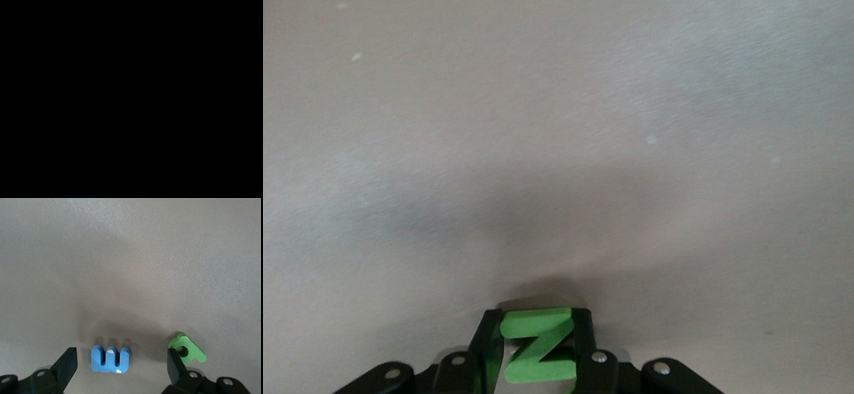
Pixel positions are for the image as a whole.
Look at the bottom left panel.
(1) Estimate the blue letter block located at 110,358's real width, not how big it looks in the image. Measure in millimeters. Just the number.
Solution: 24
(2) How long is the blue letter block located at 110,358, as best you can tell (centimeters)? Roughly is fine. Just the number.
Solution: 4
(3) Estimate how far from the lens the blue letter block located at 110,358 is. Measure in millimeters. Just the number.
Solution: 148
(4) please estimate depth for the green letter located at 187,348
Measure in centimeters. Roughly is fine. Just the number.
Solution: 14
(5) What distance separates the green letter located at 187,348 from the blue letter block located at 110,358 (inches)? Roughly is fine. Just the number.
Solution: 3
